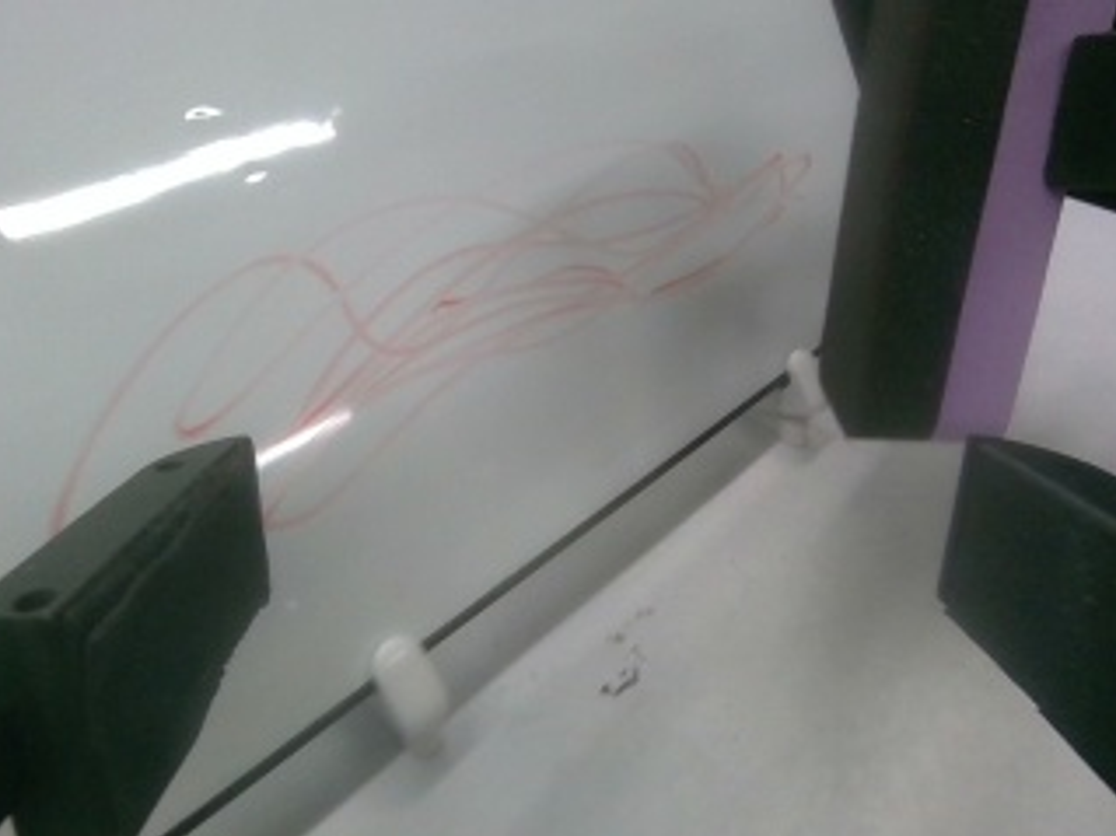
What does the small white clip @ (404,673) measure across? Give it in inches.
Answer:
0.5
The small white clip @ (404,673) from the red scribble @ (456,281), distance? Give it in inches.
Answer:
3.7
